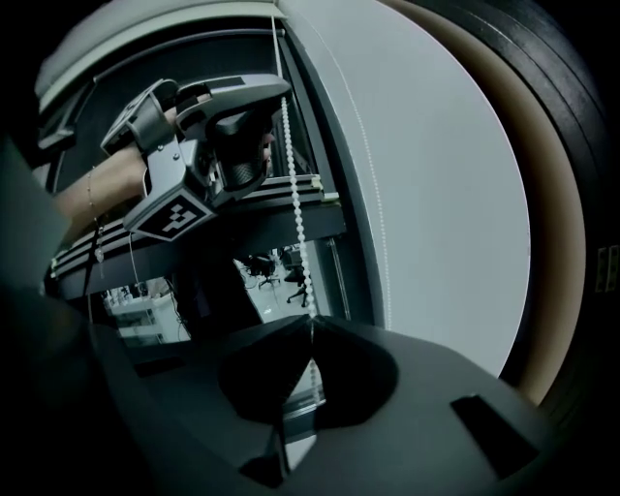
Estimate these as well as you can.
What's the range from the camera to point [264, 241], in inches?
Around 10.0 in.
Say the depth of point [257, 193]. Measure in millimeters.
I'd say 241 mm.
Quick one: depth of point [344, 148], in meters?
It's roughly 0.264 m from the lens.
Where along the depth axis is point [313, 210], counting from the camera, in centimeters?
Point [313, 210] sits about 28.4 cm away.
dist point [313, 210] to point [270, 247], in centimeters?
10.9 cm
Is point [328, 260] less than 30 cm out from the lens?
No
